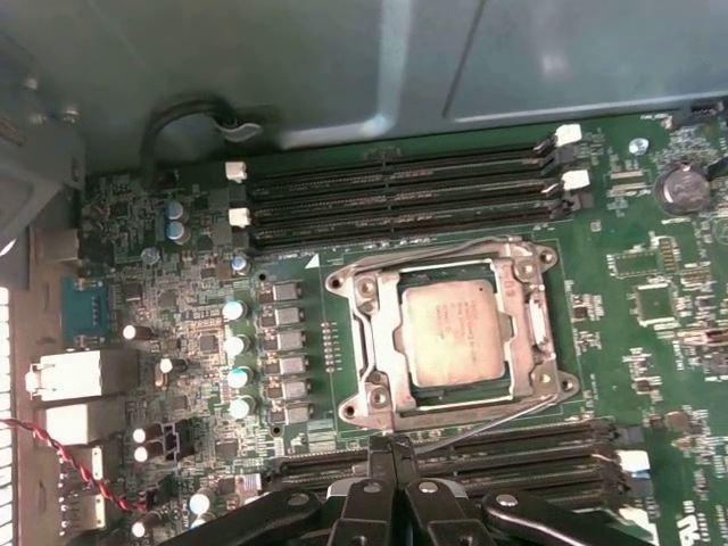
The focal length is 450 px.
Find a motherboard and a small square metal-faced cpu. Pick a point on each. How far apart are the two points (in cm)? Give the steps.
Motherboard: at (279, 309), depth: about 19.1 cm
Small square metal-faced cpu: at (451, 319), depth: about 18.9 cm
Gap in the image plane: about 7.2 cm
Depth gap = 19.1 - 18.9 = 0.2 cm
Distance = sqrt(gap in the image plane^2 + depth gap^2) = sqrt(7.2^2 + 0.2^2) = 7.2 cm
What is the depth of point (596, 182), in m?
0.20
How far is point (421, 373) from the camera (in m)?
0.19
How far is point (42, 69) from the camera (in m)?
0.13
